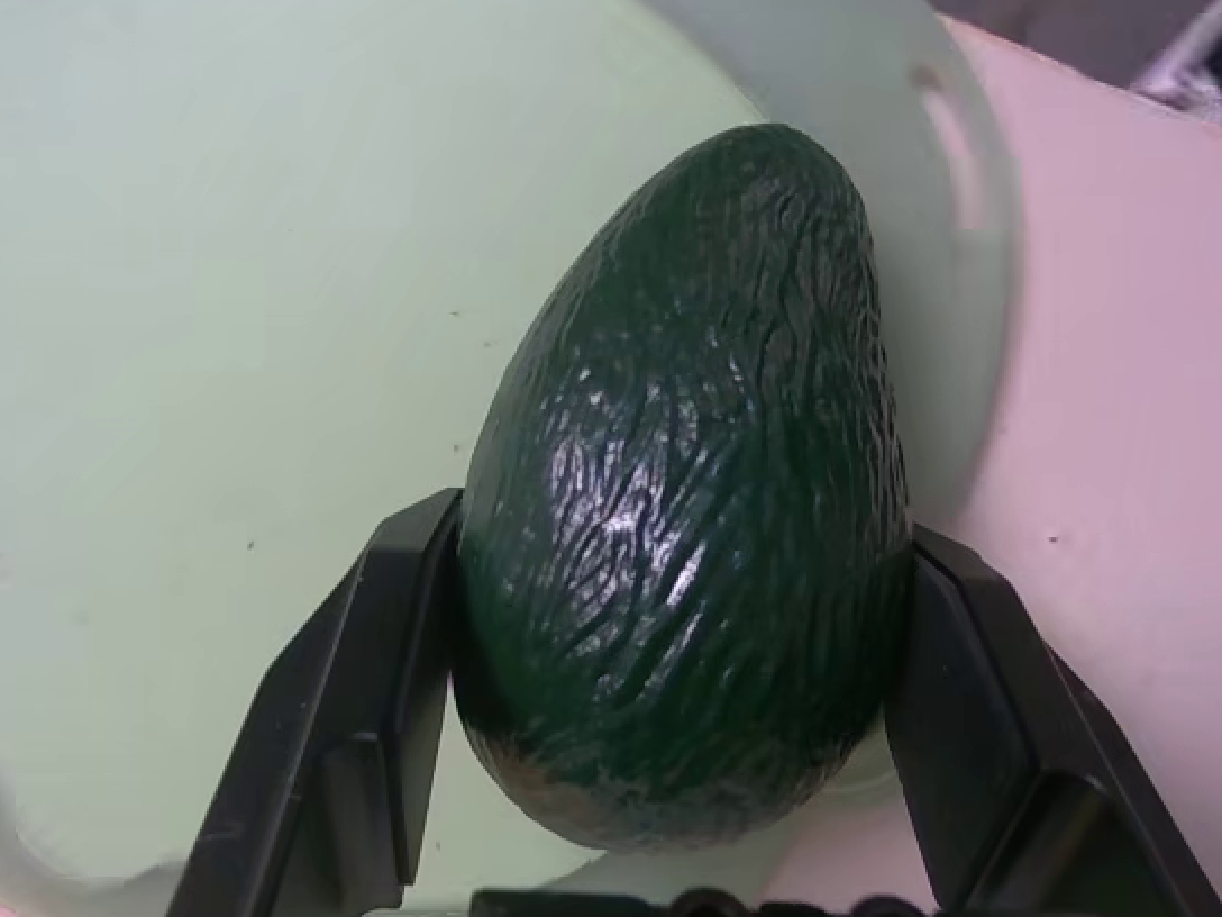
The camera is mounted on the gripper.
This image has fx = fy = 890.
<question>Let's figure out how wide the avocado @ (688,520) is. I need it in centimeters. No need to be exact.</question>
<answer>5</answer>
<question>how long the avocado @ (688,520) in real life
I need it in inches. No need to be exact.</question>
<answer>3</answer>
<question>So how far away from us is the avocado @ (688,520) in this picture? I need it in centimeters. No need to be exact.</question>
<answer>9</answer>
